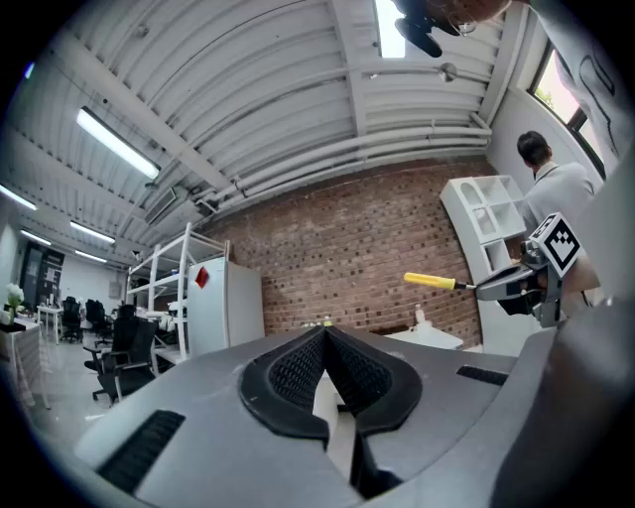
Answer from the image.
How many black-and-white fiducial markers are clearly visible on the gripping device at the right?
One marker.

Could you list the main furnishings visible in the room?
The room contains black office chairs, a white metal rack, a white cabinet, a white shelving unit and a table with a cloth.

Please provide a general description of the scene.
The photo shows a wide, fisheye view of an indoor workspace with a white corrugated ceiling, long ceiling lights and a brick wall. A gripper with black, textured fingers occupies the foreground, while another gripping device on the right holds a tool with a yellow handle. Office chairs stand on the left, and a person in a light-coloured top is near white shelving on the right.

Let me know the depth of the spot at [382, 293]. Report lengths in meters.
About 1.28 meters from the camera.

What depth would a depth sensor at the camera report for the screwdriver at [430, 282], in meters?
0.24 meters or so.

